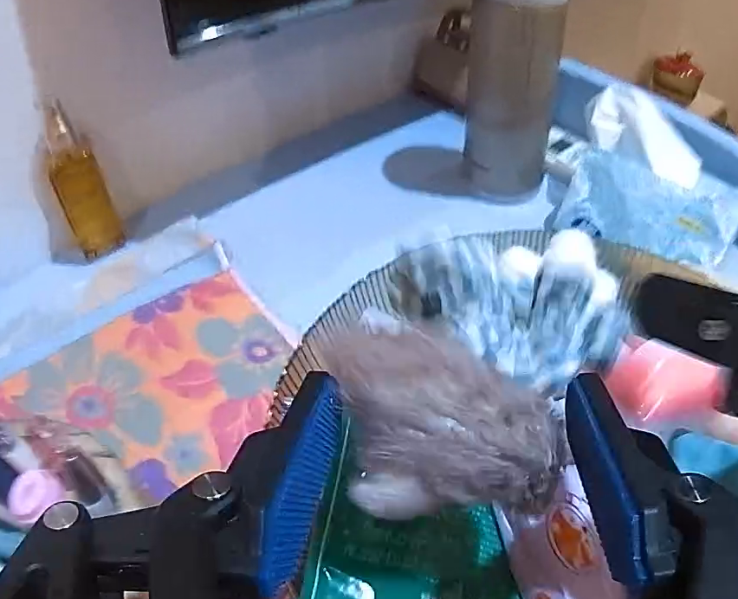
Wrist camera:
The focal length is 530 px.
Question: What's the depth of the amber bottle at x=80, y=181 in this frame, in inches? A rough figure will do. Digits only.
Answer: 14

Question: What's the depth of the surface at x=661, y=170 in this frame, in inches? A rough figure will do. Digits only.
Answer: 13

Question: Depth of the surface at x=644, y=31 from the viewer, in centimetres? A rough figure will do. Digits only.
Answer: 80

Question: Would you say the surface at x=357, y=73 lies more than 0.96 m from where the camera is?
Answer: nope

